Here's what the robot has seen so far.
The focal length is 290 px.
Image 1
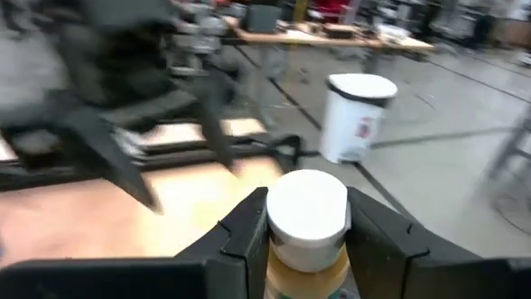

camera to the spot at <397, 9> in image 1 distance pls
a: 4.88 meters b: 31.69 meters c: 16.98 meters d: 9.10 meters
a: 4.88 meters
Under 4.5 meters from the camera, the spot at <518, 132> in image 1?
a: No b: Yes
b: Yes
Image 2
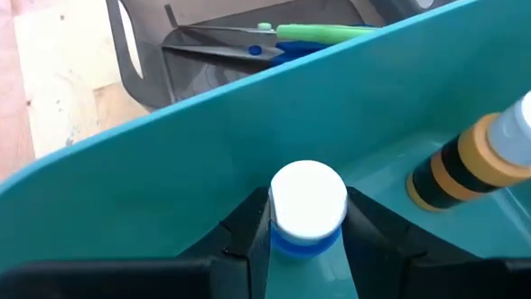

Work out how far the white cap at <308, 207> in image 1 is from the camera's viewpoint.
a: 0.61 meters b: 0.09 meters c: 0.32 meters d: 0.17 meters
b: 0.09 meters
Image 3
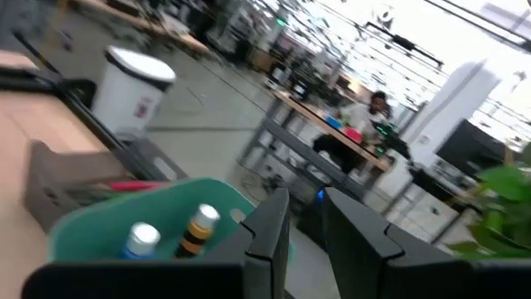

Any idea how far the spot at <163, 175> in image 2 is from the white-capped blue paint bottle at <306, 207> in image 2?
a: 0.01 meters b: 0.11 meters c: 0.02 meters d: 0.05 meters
d: 0.05 meters
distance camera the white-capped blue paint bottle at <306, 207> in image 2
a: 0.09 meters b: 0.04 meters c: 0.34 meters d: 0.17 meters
a: 0.09 meters
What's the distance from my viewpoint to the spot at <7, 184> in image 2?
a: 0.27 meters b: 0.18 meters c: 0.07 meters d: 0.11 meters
c: 0.07 meters
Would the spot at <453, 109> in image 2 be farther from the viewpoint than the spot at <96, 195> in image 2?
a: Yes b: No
a: Yes
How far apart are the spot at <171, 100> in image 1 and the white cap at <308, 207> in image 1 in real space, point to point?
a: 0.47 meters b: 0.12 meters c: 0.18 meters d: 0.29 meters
c: 0.18 meters
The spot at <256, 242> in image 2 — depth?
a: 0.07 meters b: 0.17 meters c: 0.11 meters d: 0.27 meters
a: 0.07 meters
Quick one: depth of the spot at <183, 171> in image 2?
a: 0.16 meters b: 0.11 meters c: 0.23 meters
b: 0.11 meters
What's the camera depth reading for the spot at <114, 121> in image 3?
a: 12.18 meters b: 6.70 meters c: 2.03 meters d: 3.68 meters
c: 2.03 meters
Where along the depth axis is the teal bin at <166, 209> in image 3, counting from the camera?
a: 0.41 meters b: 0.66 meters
a: 0.41 meters
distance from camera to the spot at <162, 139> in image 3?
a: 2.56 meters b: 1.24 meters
a: 2.56 meters
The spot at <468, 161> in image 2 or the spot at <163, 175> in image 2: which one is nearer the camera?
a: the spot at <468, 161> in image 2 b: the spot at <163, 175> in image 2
b: the spot at <163, 175> in image 2
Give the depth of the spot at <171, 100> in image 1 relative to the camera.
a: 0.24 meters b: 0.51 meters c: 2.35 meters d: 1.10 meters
a: 0.24 meters
